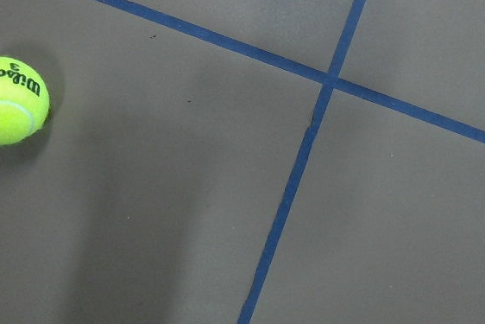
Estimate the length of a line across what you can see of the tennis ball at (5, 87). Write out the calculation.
True span ≈ 6.6 cm
Opposite edges: (5, 57), (5, 144)
Span in pixels = 144 - 57 = 87 px
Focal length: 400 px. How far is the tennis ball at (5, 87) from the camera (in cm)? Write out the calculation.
Depth = focal length · true span / span in pixels = 400 · 6.6 / 87 = 30.3 cm
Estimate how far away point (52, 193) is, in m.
0.344
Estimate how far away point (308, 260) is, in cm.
34.4
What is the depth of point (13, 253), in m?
0.341
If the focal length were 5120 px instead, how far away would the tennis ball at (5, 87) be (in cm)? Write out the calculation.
Depth = focal length · true span / span in pixels = 5120 · 6.6 / 87 = 388.4 cm
